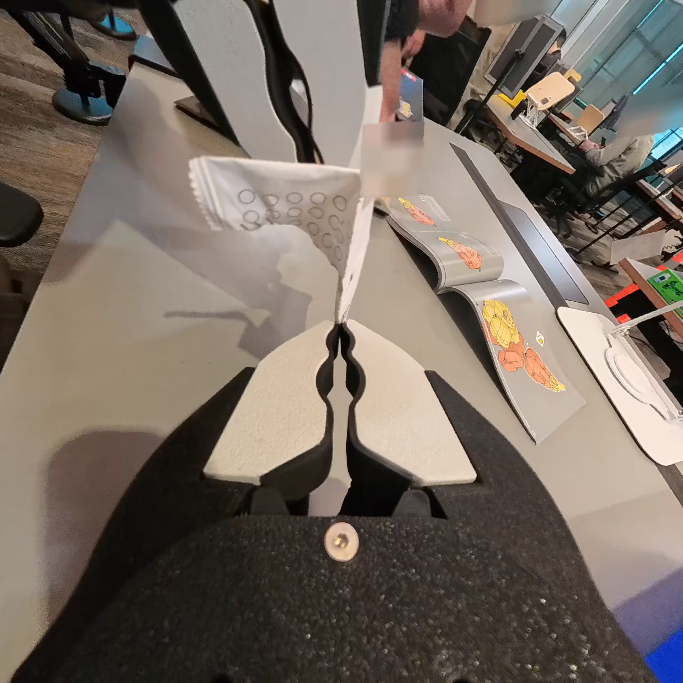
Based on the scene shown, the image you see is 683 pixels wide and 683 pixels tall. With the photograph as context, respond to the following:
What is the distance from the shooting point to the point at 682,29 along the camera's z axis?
4395 mm

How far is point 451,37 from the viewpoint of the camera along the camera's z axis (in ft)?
5.435

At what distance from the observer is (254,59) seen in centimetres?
10.1

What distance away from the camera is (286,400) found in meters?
0.083

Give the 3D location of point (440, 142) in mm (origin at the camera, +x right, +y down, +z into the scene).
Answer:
(216, -435, 627)

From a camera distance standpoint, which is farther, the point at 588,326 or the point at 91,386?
the point at 588,326

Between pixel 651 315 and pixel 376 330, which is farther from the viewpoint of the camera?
pixel 651 315

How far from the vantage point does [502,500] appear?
0.061m

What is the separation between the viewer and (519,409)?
27.8 cm

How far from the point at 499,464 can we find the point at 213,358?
0.559ft

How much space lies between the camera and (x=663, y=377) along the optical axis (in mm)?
2602

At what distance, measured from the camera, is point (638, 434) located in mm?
342

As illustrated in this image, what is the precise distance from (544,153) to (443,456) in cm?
273.1

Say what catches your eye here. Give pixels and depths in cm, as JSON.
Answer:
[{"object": "open instruction booklet", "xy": [499, 332], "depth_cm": 30.1}, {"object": "grey table", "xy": [111, 351], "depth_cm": 16.5}, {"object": "white paper bag", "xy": [296, 199], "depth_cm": 9.6}, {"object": "white tray", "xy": [628, 388], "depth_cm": 38.3}]

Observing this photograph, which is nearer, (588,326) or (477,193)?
(588,326)

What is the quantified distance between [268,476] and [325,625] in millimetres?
29

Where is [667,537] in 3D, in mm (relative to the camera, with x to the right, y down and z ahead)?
(315, 189, 276)

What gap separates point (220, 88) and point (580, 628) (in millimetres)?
173
